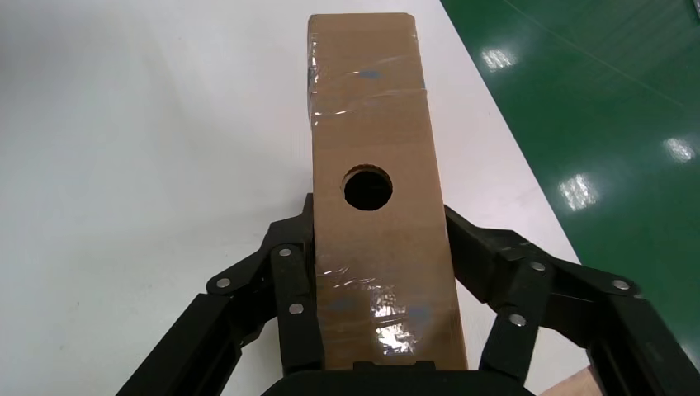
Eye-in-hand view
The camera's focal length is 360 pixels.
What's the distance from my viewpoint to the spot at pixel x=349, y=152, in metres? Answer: The range from the camera to the spot at pixel x=349, y=152 is 0.134 metres.
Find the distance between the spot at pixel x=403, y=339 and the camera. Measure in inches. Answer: Relative to the camera, the spot at pixel x=403, y=339 sits at a depth of 4.5 inches.
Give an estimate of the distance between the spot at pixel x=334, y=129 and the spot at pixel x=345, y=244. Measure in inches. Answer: Taking depth into account, the spot at pixel x=334, y=129 and the spot at pixel x=345, y=244 are 1.8 inches apart.
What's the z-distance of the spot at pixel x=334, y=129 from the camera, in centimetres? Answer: In this image, the depth of the spot at pixel x=334, y=129 is roughly 13.7 centimetres.
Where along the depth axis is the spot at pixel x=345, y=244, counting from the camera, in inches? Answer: The depth of the spot at pixel x=345, y=244 is 4.8 inches.
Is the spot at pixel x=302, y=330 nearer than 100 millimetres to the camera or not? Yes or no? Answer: yes
